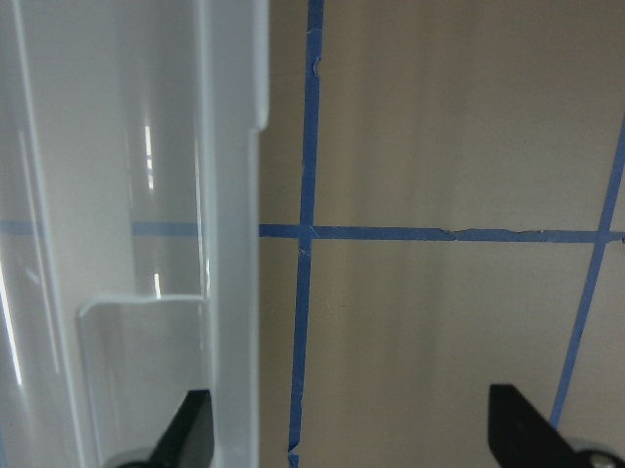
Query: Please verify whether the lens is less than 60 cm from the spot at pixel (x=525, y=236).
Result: yes
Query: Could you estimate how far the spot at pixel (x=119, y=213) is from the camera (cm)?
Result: 31.5 cm
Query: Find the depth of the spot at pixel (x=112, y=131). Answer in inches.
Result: 11.7 in
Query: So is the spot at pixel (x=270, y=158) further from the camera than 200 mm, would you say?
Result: yes
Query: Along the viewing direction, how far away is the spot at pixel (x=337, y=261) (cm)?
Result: 34.5 cm
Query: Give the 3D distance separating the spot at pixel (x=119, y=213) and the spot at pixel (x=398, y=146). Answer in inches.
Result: 7.9 in
